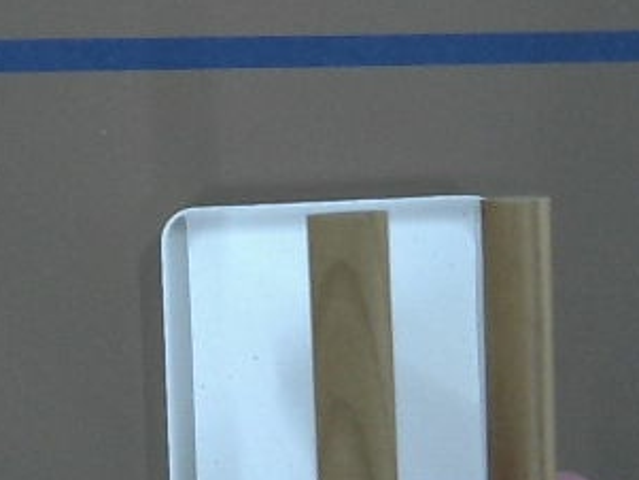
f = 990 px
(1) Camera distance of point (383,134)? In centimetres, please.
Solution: About 31.1 centimetres.
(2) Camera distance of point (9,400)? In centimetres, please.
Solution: About 30.0 centimetres.
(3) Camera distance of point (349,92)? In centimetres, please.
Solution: About 30.9 centimetres.
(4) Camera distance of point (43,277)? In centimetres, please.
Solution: About 29.9 centimetres.
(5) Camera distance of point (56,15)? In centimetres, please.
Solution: About 29.6 centimetres.
